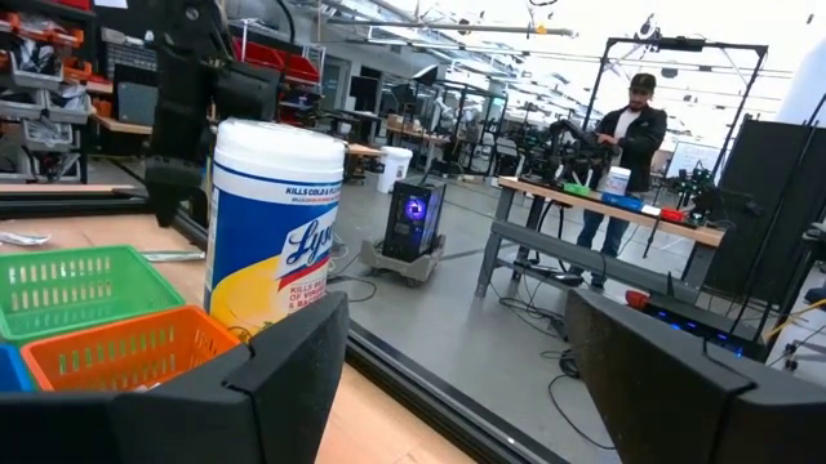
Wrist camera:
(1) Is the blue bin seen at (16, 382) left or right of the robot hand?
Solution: left
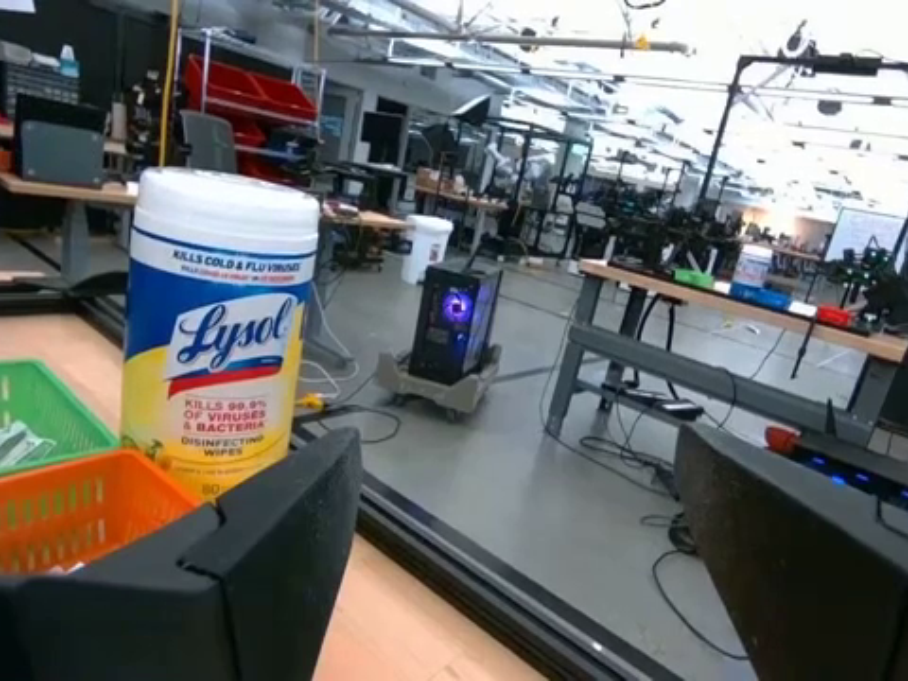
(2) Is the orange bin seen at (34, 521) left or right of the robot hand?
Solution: left
